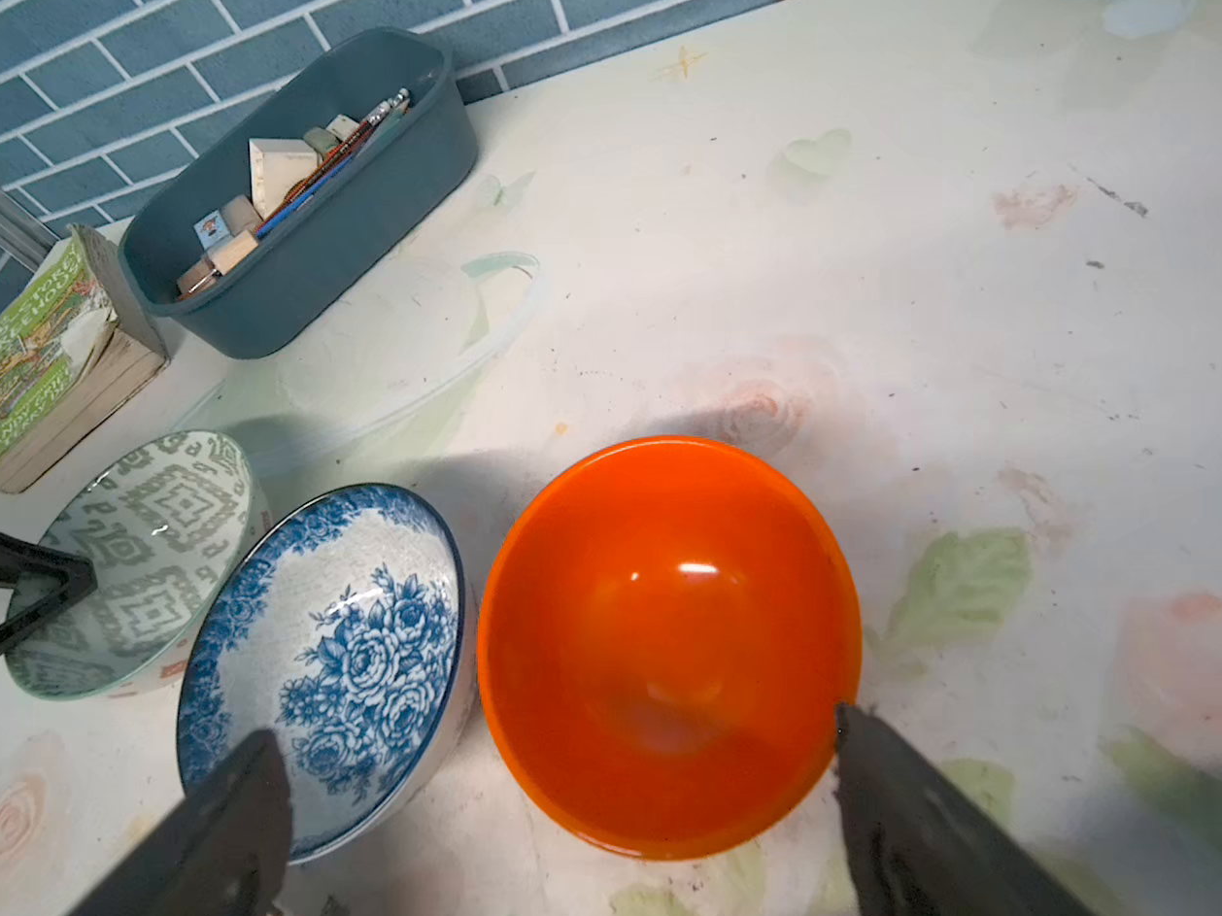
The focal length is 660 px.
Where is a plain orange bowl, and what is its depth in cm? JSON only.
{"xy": [665, 639], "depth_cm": 22.9}
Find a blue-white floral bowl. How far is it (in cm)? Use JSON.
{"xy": [332, 659], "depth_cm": 27.3}
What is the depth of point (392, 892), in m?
0.233
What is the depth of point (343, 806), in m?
0.230
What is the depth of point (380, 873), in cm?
23.8
